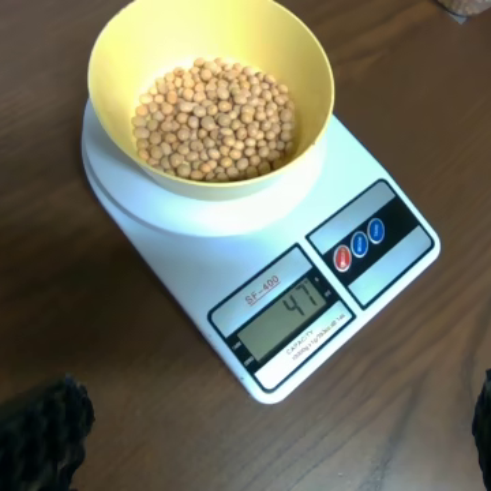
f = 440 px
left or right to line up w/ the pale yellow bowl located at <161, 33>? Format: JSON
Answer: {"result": "left"}
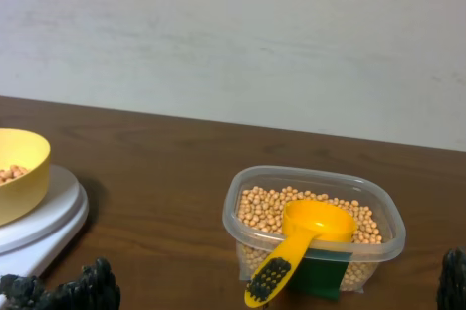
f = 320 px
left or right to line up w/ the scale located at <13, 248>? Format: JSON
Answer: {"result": "left"}
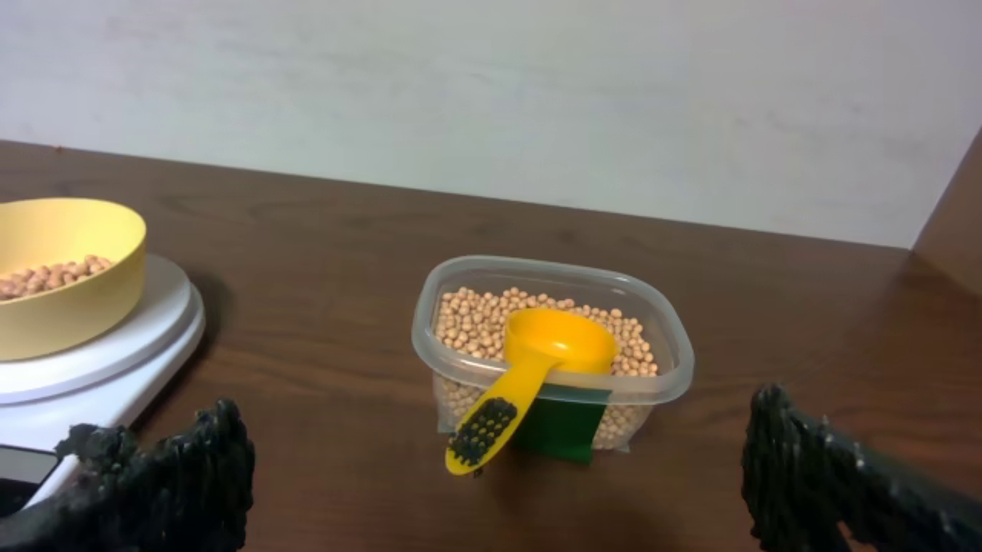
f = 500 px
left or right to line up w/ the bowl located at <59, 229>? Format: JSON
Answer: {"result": "left"}
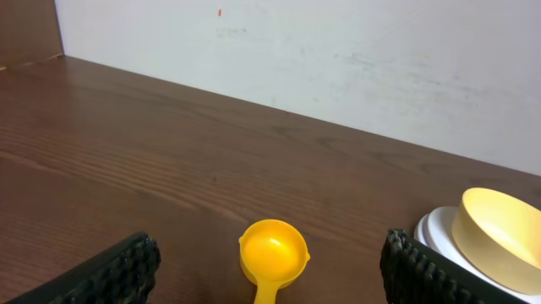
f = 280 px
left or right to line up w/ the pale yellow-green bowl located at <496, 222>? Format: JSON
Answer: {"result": "right"}
